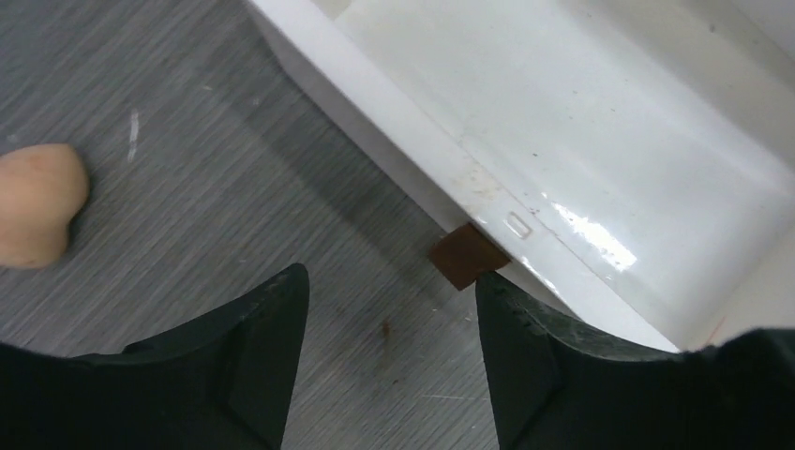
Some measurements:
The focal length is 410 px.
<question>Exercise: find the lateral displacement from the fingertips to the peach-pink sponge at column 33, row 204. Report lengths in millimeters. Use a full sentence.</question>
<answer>The off-center distance of the peach-pink sponge at column 33, row 204 from the gripper centerline is 145 millimeters left.</answer>
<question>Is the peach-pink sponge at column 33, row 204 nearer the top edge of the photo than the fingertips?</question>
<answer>Yes.</answer>
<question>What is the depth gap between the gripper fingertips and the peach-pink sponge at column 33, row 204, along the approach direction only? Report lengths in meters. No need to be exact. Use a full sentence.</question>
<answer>The axial distance from the jaws to the peach-pink sponge at column 33, row 204 is 0.03 meters.</answer>
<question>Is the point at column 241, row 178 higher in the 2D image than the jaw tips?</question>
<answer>Yes.</answer>
